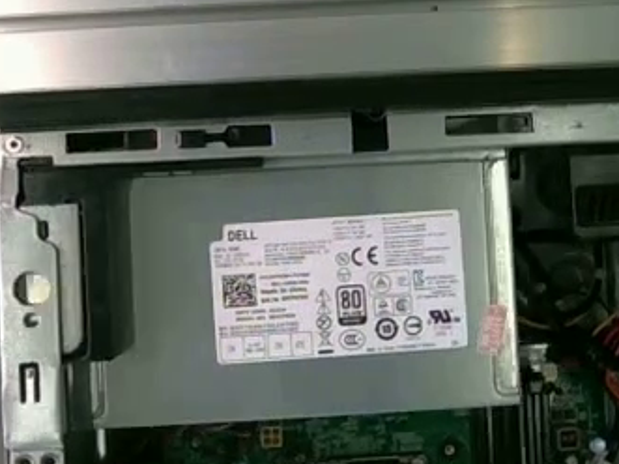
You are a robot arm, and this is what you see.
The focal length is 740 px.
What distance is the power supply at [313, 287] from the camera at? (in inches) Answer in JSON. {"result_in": 9}
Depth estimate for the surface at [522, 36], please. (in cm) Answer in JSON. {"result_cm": 39}
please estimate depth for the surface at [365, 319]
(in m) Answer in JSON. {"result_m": 0.23}
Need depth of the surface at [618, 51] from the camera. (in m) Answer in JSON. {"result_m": 0.40}
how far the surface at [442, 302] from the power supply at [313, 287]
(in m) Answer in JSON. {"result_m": 0.04}
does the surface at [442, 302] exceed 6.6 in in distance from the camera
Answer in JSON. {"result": true}
